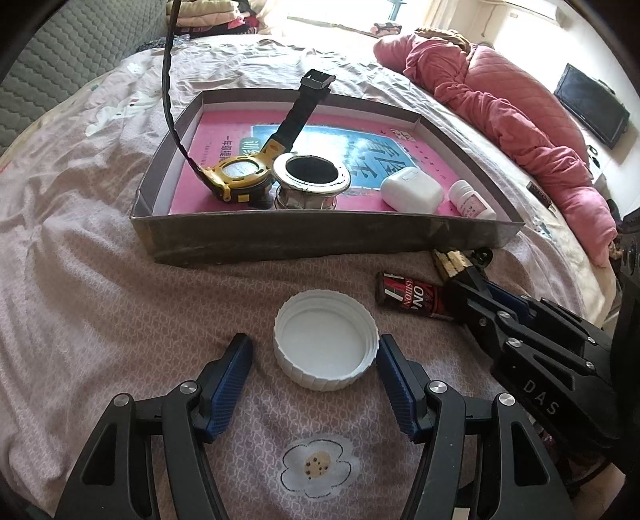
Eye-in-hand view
How far into the scene is the spot at (x=215, y=175), counting from the camera?
Around 0.134 metres
How much extra distance from the camera does the spot at (x=482, y=117) have compared with the spot at (x=367, y=154)?
Around 0.301 metres
What's the depth to the spot at (x=171, y=158)?
Around 0.145 metres
For the log: distance between the spot at (x=323, y=352) and the spot at (x=482, y=117)?
Around 0.845 metres
Which of the spot at (x=323, y=352) and the spot at (x=424, y=435) is the camera farther from?
The spot at (x=323, y=352)
